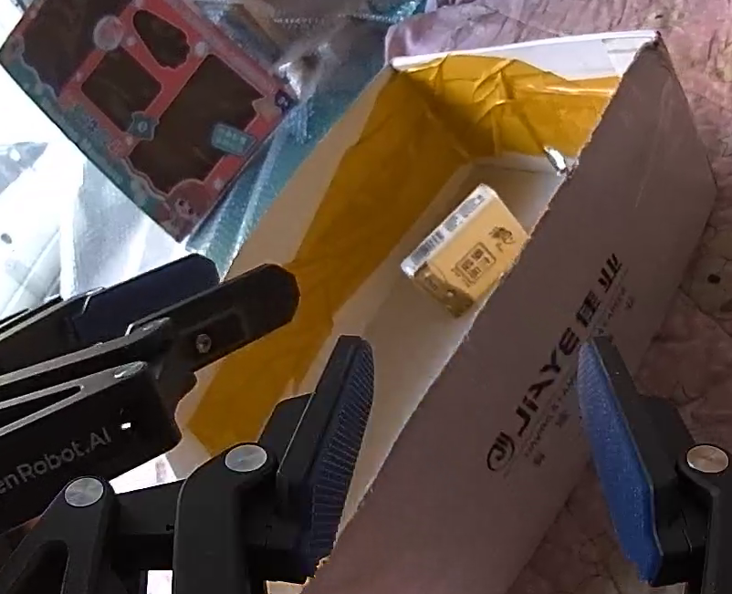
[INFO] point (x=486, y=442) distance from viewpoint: 206 mm.
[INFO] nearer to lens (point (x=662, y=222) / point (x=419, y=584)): Point (x=419, y=584).
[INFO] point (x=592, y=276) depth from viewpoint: 219 mm.
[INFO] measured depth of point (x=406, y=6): 732 mm.
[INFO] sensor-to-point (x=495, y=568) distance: 232 mm.
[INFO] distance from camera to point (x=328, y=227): 401 mm.
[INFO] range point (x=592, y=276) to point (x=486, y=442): 81 mm.
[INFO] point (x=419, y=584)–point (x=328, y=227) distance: 260 mm.
